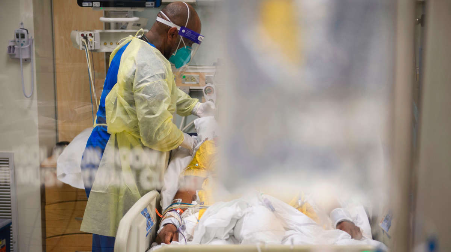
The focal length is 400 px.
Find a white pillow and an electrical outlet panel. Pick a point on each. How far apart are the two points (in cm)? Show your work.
White pillow: pixel (73, 160), depth ≈ 220.7 cm
Electrical outlet panel: pixel (100, 38), depth ≈ 202.1 cm
Offset across the image ≈ 66.7 cm
Depth offset = 220.7 - 202.1 = 18.6 cm
Total distance = √(offset across the image² + depth offset²) = √(66.7² + 18.6²) = 69.2 cm
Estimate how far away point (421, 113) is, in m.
0.967
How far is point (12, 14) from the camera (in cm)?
210.8
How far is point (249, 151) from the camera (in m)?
1.086
